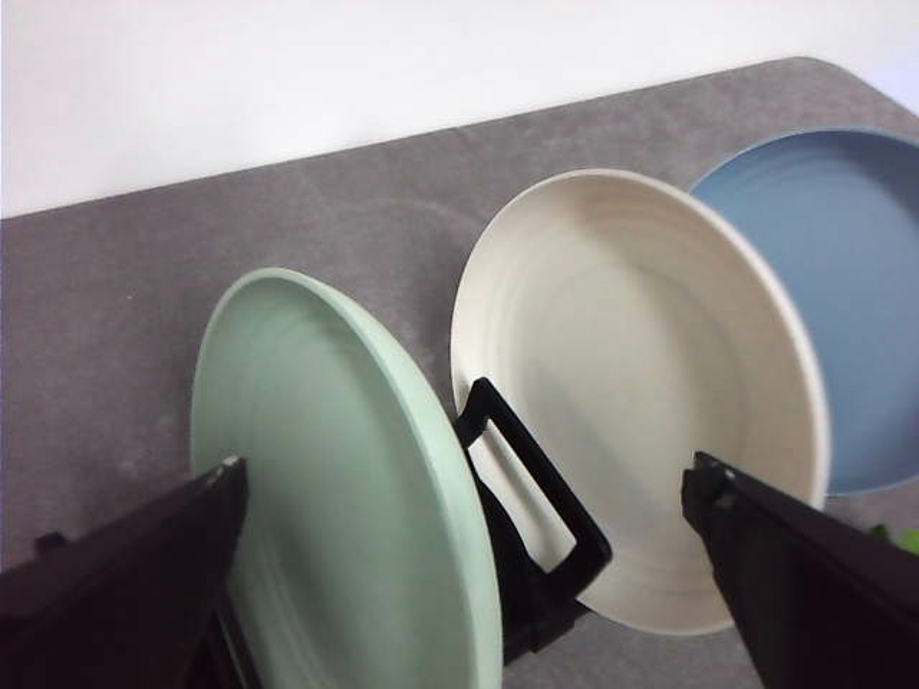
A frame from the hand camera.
What lateral offset do the fingertips have to make up to be aligned with the pale mint-green round plate at (365, 584)? A rough figure will do.

To line the gripper up with the pale mint-green round plate at (365, 584), it needs to move 4 cm to the left.

What lateral offset do the fingertips have to make up to be aligned with the blue plate at (824, 200)? A rough figure will do.

To line the gripper up with the blue plate at (824, 200), it needs to move 20 cm to the right.

How far forward along the gripper's axis does the blue plate at (824, 200) sit relative to the gripper's fingertips? A rough figure will do.

The forward offset of the blue plate at (824, 200) from the gripper's fingertips along the gripper's axis is 27 cm.

Along the line the hand is pointing, how far ahead of the fingertips does the pale mint-green round plate at (365, 584) lie? A rough figure will do.

The pale mint-green round plate at (365, 584) lies ahead of the gripper tips, along the gripper axis, by 7 cm.

